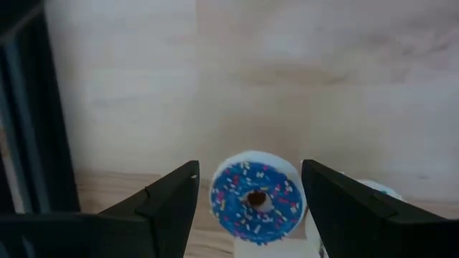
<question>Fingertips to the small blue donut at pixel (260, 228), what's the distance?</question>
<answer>Something like 1 inch.</answer>
